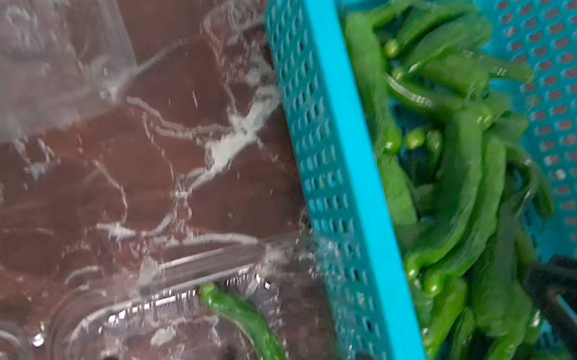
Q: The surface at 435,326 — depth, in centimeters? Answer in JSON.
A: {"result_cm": 26.1}
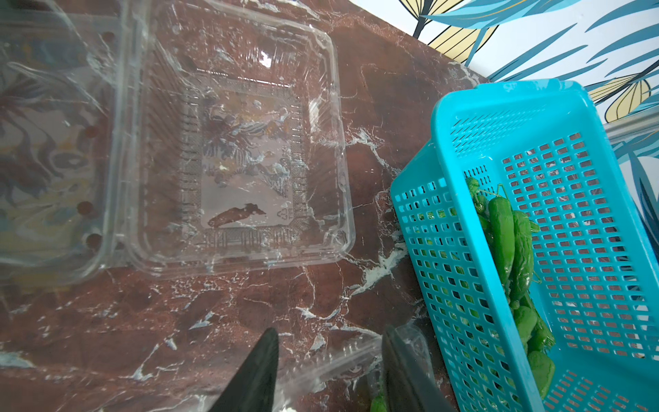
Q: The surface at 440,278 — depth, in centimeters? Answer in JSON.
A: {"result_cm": 20.9}
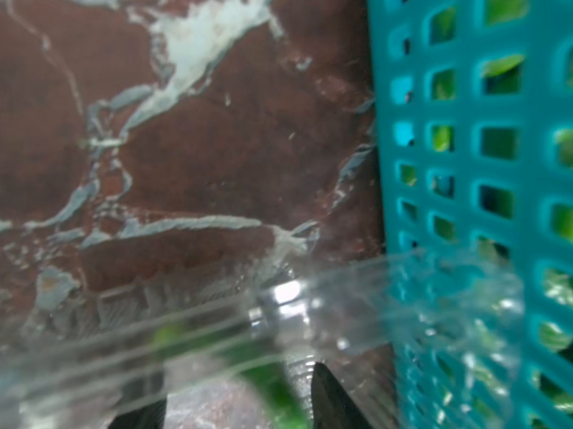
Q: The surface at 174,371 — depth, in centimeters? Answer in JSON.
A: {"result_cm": 8.7}
